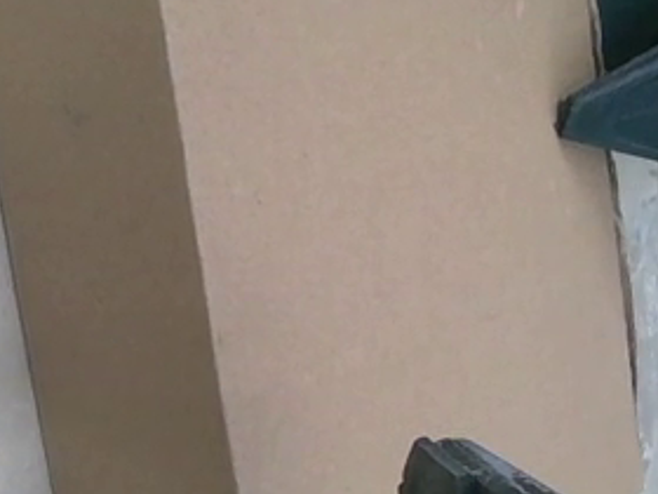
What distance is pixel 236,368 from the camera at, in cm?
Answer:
It's roughly 19.3 cm from the lens.
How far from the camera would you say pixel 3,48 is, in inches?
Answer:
8.3 in, roughly.
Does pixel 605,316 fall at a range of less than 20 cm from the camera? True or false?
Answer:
False.
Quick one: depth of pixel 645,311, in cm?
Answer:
Roughly 49.9 cm from the viewpoint.
